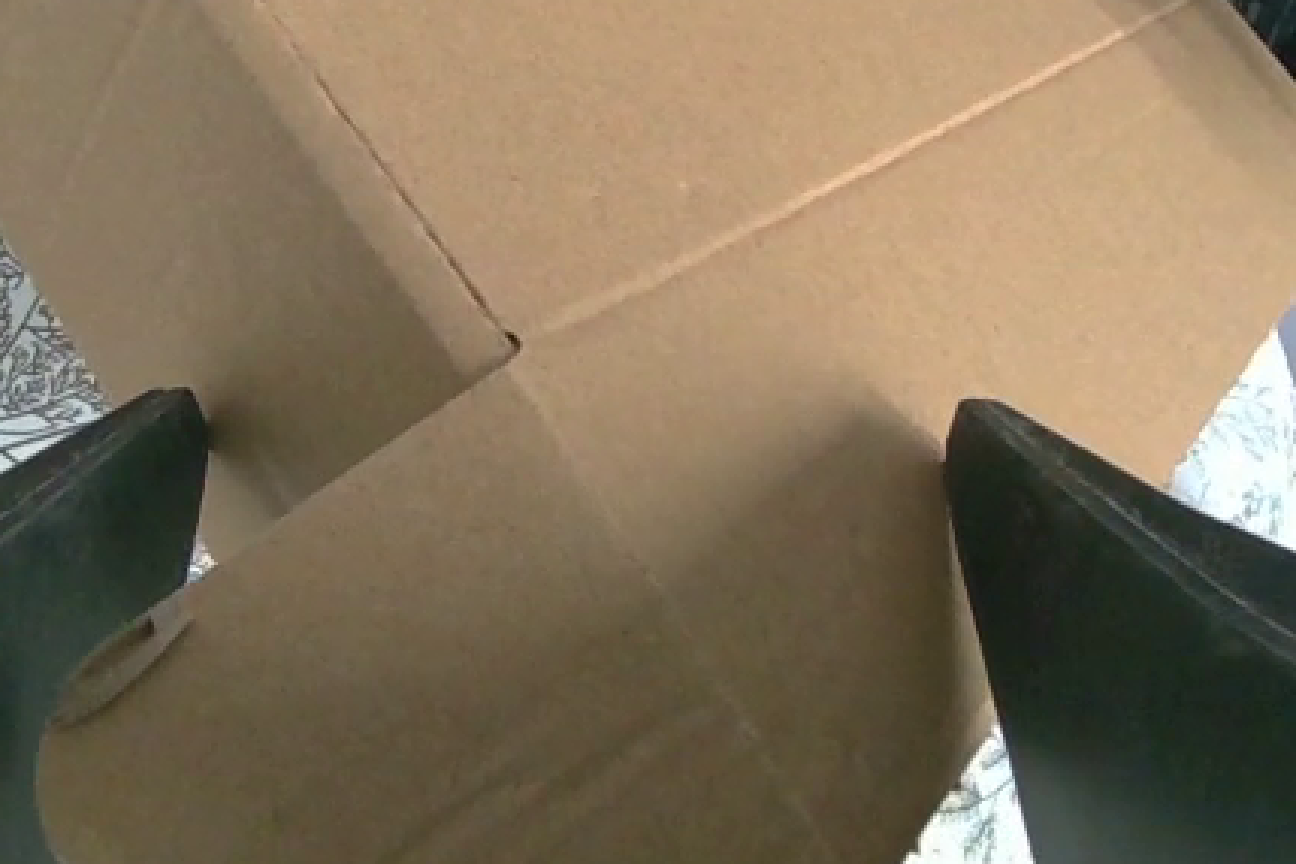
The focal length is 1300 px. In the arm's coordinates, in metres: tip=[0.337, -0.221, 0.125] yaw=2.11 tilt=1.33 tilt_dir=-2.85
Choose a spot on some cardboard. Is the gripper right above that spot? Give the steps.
Cardboard: at (590, 95)
Where the gripper would land: (583, 421)
Gap right in the image ≈ -0.007 m
Gap up in the image ≈ 0.038 m
Image right, in the arm's axes = (cos(yaw), sin(yaw)) = (cos(2.11), sin(2.11)) = (-0.513, 0.858)
Image up, in the arm's axes = (-sin(yaw), cos(yaw)) = (-0.858, -0.513)
Move = gap right * image right + gap up * image up = -0.007 * (-0.513, 0.858) + 0.038 * (-0.858, -0.513) = (-0.029, -0.026) m
New position = tip + move = (0.337, -0.221) + (-0.029, -0.026) = (0.308, -0.247) m
Distance to move = sqrt((-0.029)^2 + (-0.026)^2) = 0.039 m
Lined up (within 0.02 m)? 0.039 >= 0.02, so no
